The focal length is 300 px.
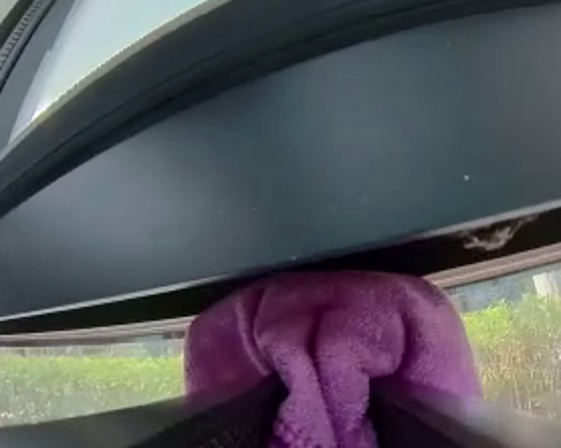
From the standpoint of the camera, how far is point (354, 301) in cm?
9.4

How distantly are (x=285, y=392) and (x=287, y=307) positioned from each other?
2.8 cm

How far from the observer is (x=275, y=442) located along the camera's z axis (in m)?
0.09

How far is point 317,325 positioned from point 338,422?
1.27 inches

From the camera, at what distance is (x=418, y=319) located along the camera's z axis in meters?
0.09

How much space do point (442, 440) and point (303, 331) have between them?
0.05 meters

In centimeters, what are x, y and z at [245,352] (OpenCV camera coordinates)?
(-1.3, 4.5, 10.3)

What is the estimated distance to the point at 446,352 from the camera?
0.274 feet

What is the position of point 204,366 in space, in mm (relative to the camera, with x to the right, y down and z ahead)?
(-30, 54, 111)

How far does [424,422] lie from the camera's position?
61mm

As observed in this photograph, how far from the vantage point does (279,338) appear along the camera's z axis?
0.10 metres

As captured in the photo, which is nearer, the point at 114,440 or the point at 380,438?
the point at 114,440

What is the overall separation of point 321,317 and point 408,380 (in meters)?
0.03

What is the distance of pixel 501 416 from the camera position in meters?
0.05

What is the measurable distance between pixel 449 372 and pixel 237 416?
0.216 ft

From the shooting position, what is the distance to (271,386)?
90 millimetres

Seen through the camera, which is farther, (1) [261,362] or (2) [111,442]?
(1) [261,362]

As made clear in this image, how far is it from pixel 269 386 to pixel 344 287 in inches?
1.58

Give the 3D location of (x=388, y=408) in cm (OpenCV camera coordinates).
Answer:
(3.0, 5.4, 7.6)

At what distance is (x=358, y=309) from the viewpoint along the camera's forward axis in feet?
0.30
